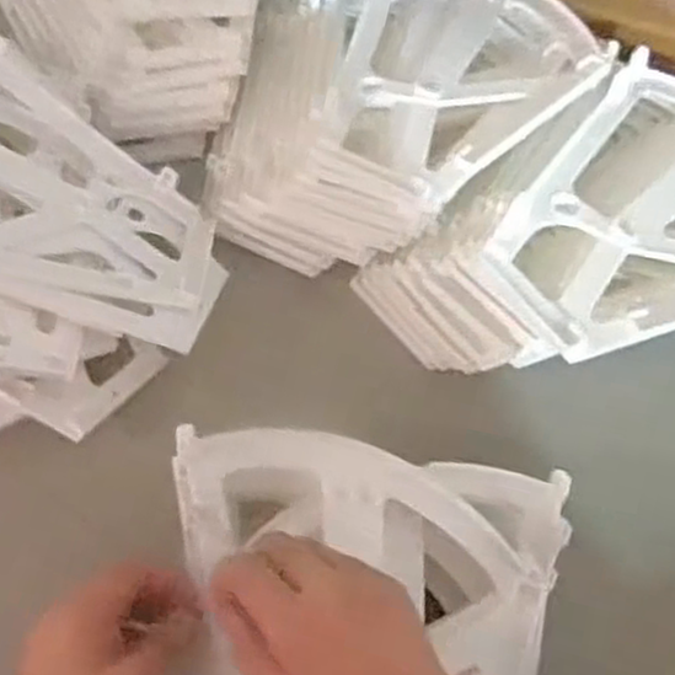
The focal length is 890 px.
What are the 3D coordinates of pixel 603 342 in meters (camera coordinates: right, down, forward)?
(0.164, 0.004, 0.580)

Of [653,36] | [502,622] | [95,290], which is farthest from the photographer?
[653,36]

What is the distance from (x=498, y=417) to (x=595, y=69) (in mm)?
261

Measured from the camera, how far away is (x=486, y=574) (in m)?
0.53

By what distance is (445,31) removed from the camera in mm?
740

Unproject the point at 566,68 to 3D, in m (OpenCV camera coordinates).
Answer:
(0.169, -0.200, 0.714)

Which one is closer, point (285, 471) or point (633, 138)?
point (285, 471)

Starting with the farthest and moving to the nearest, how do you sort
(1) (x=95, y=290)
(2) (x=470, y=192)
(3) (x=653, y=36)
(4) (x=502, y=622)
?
(3) (x=653, y=36)
(2) (x=470, y=192)
(1) (x=95, y=290)
(4) (x=502, y=622)

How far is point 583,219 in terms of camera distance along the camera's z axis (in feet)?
2.06

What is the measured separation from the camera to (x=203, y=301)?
0.64 metres

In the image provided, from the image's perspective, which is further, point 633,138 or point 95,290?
point 633,138

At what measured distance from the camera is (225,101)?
720 mm

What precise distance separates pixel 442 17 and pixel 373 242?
0.21 meters

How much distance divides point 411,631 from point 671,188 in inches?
15.64

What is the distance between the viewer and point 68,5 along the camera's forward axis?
775 millimetres

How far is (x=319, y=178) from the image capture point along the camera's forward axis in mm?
663

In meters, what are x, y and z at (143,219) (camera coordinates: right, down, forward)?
(-0.145, -0.088, 0.664)

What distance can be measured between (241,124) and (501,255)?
0.26m

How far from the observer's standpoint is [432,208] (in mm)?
640

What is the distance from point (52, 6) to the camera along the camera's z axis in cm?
78.4

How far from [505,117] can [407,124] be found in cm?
6.8

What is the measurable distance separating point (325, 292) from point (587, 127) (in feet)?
0.73

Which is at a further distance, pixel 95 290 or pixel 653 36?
pixel 653 36
